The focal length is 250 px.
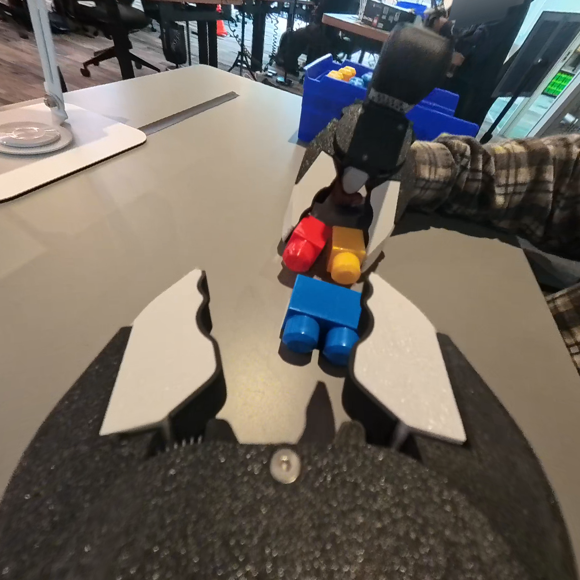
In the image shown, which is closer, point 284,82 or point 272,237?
point 272,237

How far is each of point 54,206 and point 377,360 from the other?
0.330 meters

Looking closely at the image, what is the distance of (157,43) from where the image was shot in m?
3.535

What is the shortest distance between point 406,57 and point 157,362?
0.727 feet

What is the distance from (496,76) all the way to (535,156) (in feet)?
5.714

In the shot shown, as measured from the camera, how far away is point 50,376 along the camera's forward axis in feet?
0.524

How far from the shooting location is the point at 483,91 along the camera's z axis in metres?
1.525

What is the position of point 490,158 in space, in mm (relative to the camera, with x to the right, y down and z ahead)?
(261, -169, 334)

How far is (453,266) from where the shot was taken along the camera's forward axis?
320 mm

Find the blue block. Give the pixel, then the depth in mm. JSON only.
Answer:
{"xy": [324, 304], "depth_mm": 200}

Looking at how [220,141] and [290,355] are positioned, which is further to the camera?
[220,141]

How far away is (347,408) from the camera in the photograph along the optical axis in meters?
0.078

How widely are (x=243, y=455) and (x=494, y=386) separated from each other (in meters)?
0.256

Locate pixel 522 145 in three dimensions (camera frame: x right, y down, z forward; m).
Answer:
(0.303, -0.188, 0.336)

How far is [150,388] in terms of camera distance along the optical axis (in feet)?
0.218

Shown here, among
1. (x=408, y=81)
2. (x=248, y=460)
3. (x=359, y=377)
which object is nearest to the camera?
(x=248, y=460)

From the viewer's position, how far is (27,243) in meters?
0.218

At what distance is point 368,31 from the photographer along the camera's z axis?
1297 millimetres
